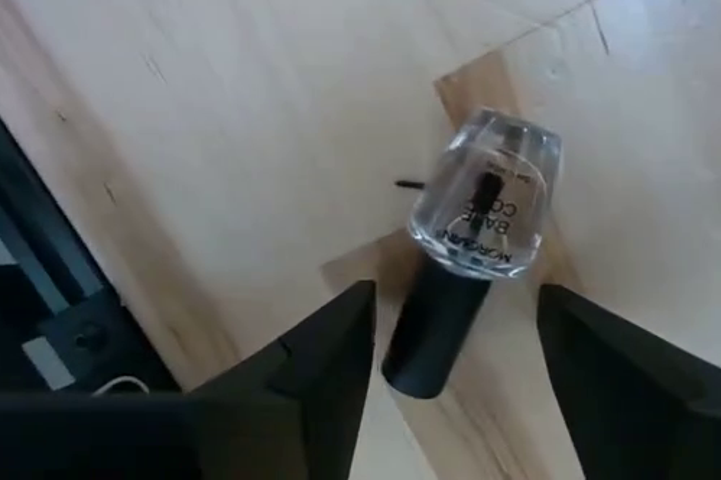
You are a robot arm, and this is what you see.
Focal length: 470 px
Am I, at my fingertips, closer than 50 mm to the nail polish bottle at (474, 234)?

yep

